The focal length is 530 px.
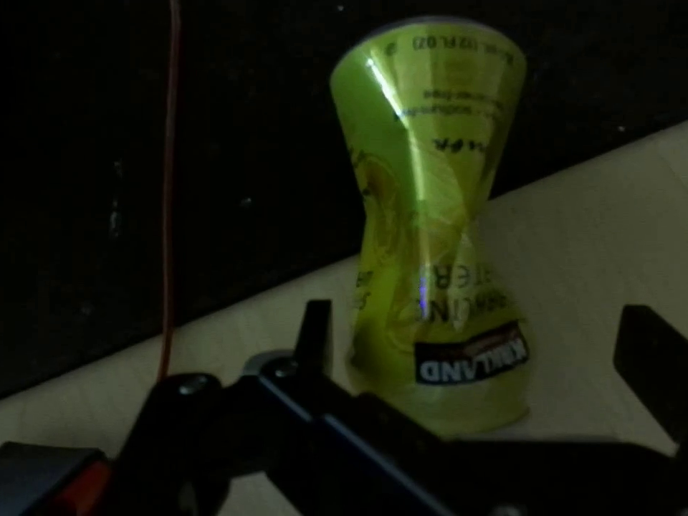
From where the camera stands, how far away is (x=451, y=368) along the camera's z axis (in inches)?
5.09

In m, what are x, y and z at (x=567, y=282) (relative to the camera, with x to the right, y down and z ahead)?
(0.088, 0.010, 0.202)

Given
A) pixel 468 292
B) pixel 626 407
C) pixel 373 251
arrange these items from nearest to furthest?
1. pixel 468 292
2. pixel 373 251
3. pixel 626 407

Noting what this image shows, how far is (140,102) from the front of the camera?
217 mm

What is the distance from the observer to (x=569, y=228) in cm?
20.6

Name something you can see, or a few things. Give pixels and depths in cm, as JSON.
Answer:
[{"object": "long black desk mat", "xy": [31, 215], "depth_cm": 21.0}, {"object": "small cylindrical drink can", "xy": [433, 229], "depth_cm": 13.1}]

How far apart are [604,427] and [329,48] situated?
185 millimetres

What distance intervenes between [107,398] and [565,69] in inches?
8.76

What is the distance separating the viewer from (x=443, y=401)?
131 millimetres

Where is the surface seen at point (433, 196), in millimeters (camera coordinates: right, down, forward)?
(23, -16, 132)

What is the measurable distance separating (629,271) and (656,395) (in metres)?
0.082

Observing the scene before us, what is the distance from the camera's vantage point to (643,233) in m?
0.204

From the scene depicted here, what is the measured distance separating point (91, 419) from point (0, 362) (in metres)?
0.039

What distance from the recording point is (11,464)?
0.181m

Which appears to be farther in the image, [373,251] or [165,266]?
[165,266]

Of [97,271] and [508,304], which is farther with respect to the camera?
[97,271]

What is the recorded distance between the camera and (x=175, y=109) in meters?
0.216

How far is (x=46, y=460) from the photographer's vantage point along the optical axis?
182 millimetres
